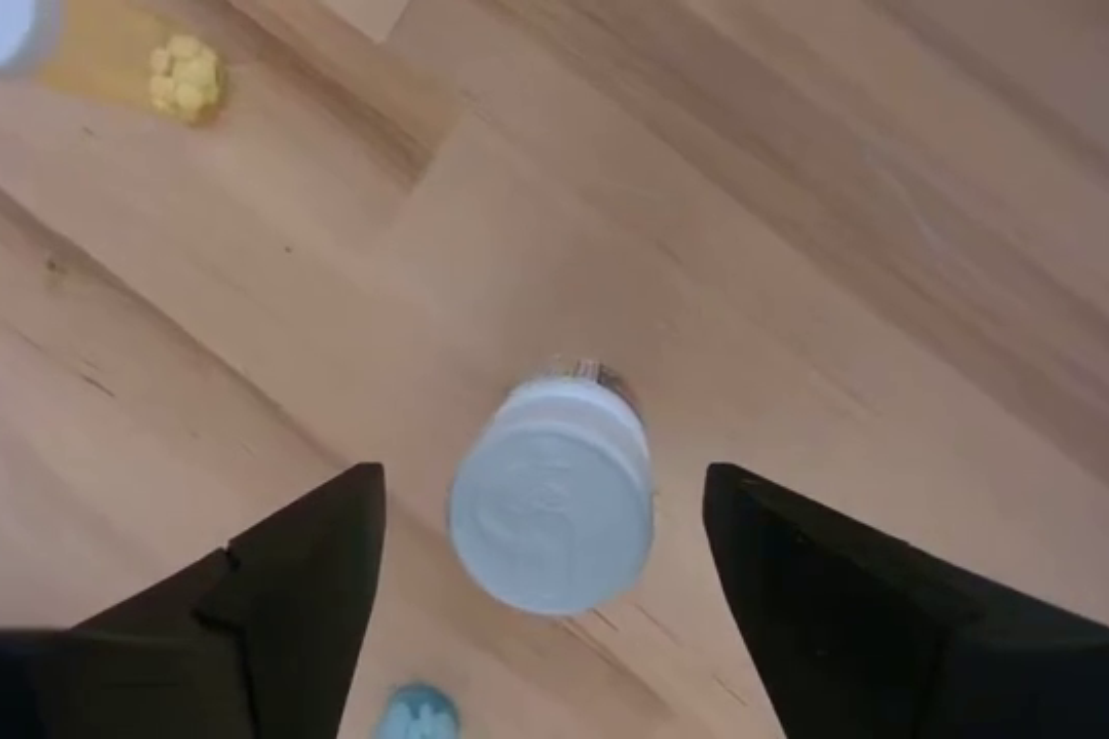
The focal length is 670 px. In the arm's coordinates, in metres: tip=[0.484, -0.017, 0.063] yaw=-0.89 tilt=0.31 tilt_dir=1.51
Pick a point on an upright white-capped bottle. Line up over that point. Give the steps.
Upright white-capped bottle: at (551, 493)
Spot straight below the gripper: (551, 489)
Offset right in the image ≈ 0.001 m
Offset up in the image ≈ 0.001 m
Image right, in the arm's axes = (cos(yaw), sin(yaw)) = (cos(-0.89), sin(-0.89)) = (0.629, -0.777)
Image up, in the arm's axes = (-sin(yaw), cos(yaw)) = (0.777, 0.629)
Move = offset right · image right + offset up · image up = 0.001 · (0.629, -0.777) + 0.001 · (0.777, 0.629) = (0.001, 0.000) m
New position = tip + move = (0.484, -0.017) + (0.001, 0.000) = (0.485, -0.017) m
Distance to move = √(0.001² + 0.000²) = 0.001 m
Lined up before moving (within 0.02 m)? 0.001 < 0.02, so yes
